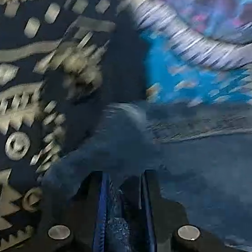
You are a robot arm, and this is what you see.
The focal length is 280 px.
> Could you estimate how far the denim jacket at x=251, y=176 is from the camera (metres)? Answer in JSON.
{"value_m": 0.151}
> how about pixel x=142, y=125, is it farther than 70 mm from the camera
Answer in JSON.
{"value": true}
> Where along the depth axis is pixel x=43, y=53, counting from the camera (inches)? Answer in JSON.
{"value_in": 5.9}
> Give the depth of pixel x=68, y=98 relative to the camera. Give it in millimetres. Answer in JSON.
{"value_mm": 137}
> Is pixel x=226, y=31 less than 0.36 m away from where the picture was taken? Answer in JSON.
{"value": true}
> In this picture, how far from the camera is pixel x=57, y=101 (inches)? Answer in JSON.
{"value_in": 5.3}
